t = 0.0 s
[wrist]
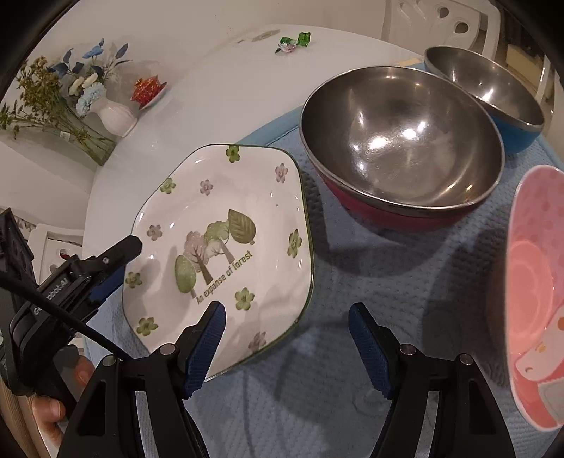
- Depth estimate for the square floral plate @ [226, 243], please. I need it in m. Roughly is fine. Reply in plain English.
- 0.17 m, roughly.
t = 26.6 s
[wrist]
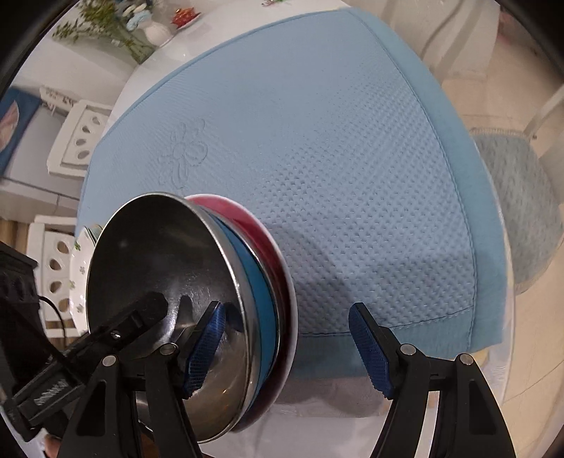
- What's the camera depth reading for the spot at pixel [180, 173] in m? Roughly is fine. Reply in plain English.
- About 0.20 m.
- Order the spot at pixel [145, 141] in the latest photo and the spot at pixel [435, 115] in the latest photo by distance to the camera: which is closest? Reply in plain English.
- Closer: the spot at pixel [435, 115] in the latest photo
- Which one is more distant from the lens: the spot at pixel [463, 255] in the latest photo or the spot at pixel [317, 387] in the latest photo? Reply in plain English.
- The spot at pixel [317, 387] in the latest photo is further away.
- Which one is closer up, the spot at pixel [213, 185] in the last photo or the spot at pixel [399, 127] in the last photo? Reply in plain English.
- The spot at pixel [399, 127] in the last photo is in front.
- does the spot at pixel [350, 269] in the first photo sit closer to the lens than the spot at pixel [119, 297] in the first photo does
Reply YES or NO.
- YES
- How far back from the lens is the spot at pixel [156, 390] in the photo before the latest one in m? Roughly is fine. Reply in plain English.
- The camera is 0.05 m from the spot at pixel [156, 390] in the photo before the latest one.
